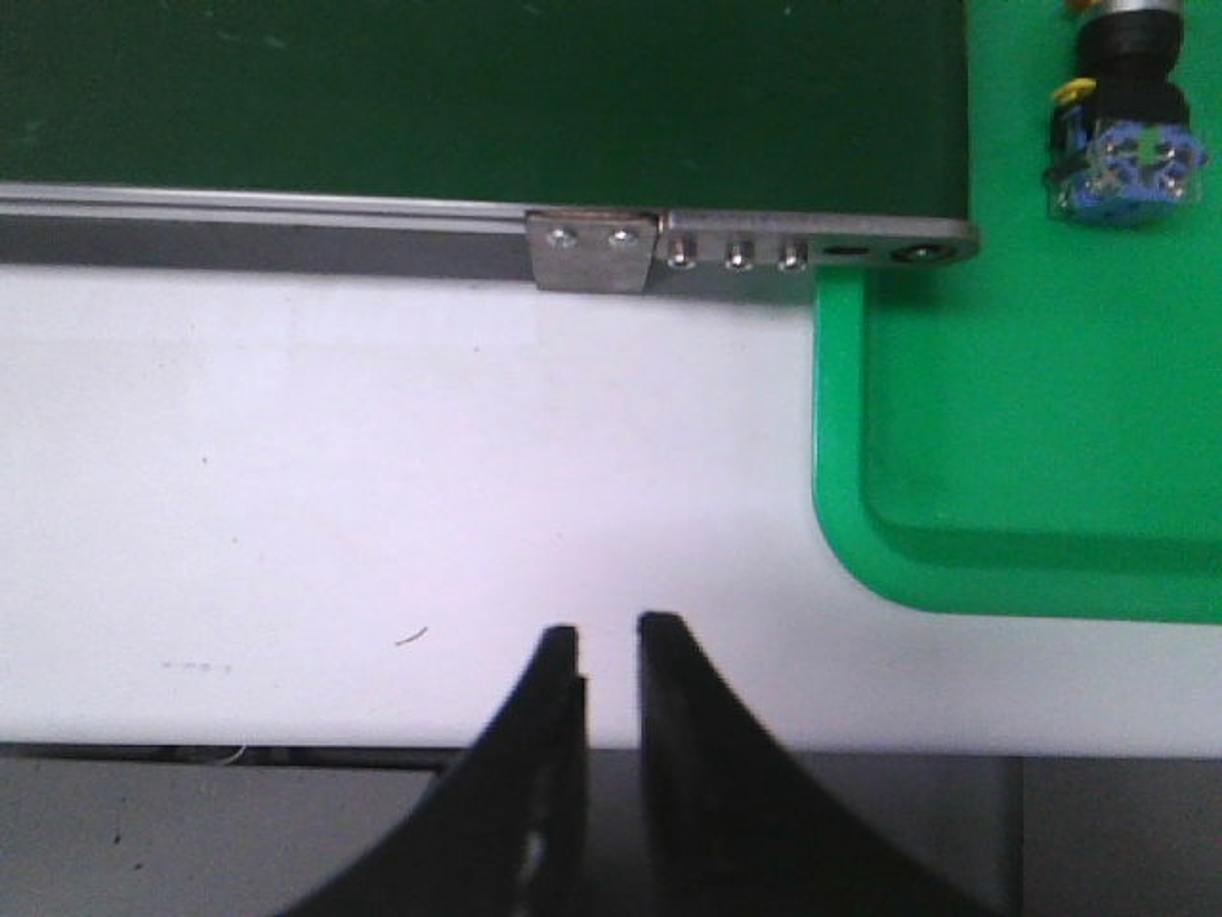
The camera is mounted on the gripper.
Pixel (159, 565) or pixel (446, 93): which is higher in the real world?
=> pixel (446, 93)
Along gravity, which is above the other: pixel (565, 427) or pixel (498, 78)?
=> pixel (498, 78)
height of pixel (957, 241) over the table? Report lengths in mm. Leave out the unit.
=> 64
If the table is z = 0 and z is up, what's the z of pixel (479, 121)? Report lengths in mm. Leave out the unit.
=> 68
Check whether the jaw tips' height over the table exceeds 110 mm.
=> yes
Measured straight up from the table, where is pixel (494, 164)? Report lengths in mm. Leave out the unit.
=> 68
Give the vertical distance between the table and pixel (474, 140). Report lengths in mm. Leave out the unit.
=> 68
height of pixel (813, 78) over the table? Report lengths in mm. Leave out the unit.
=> 68
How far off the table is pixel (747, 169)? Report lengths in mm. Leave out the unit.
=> 68
